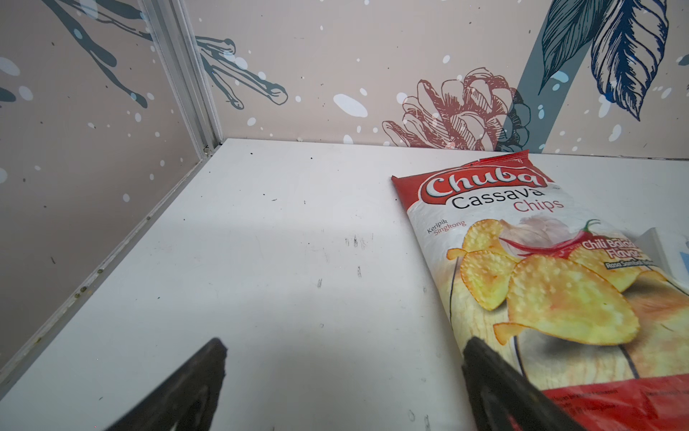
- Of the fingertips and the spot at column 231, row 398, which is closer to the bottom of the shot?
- The spot at column 231, row 398.
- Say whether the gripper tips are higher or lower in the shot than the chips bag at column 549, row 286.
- Lower.
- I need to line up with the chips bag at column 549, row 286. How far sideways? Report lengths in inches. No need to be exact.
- 6 inches right.
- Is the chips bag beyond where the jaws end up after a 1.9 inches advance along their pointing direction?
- Yes.
